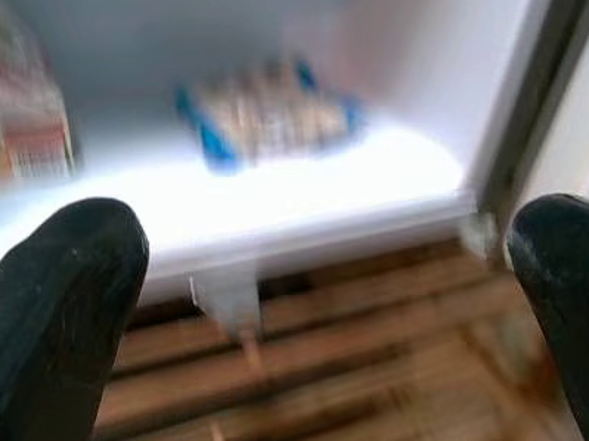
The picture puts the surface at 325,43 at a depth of 49.2 centimeters.
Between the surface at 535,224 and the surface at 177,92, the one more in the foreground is the surface at 535,224.
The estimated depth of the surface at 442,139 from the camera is 40.7 centimeters.
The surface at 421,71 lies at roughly 41.0 centimeters from the camera.
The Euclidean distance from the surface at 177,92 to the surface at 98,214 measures 37.8 centimeters.
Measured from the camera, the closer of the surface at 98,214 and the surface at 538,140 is the surface at 98,214.
